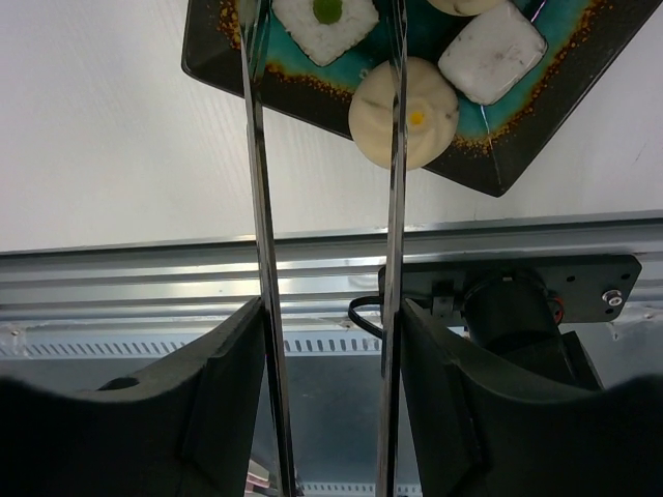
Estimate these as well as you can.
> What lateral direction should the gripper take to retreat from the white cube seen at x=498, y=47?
left
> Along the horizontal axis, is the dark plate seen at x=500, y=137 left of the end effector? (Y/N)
N
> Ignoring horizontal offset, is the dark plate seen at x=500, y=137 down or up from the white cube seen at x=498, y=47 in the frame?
down
